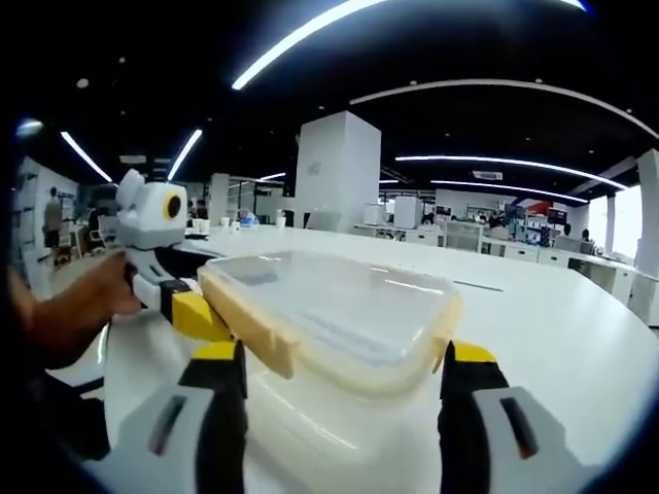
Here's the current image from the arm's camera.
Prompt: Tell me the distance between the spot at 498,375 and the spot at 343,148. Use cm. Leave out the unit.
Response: 335.8

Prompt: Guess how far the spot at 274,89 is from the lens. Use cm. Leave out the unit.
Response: 239.2

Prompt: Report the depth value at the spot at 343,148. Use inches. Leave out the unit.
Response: 119.1

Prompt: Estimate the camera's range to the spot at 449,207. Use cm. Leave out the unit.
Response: 525.5

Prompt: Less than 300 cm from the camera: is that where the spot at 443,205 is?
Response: No

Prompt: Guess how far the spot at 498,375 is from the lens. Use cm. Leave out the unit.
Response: 6.1

